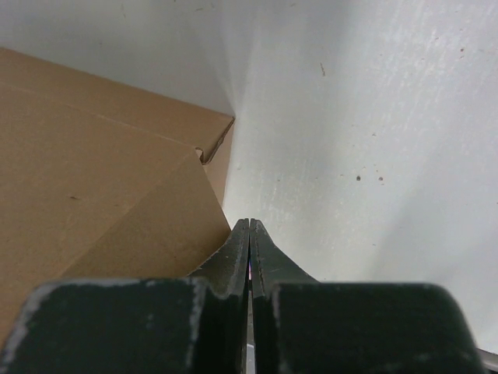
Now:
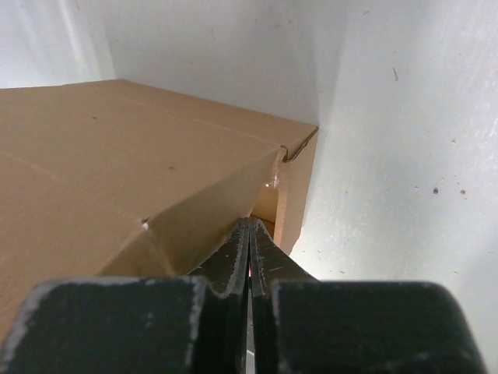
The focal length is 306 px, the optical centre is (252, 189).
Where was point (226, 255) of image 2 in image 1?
on the gripper
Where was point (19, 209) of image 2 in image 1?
out of view
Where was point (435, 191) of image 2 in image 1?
[358, 178]
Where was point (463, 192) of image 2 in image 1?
[381, 178]
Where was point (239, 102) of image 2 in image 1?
[161, 89]
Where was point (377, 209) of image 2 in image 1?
[307, 195]
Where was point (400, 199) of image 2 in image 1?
[327, 185]
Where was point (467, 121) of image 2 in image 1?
[385, 117]
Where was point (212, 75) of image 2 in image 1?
[126, 58]
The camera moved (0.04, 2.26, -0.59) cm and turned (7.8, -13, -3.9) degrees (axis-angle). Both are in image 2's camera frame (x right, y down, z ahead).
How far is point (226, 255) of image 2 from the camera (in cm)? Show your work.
In image 1: it moves with the camera, so can't triangulate
Depth ≈ 9.5 cm
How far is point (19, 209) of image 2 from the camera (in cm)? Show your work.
In image 1: out of view, so can't triangulate
Depth ≈ 9.2 cm
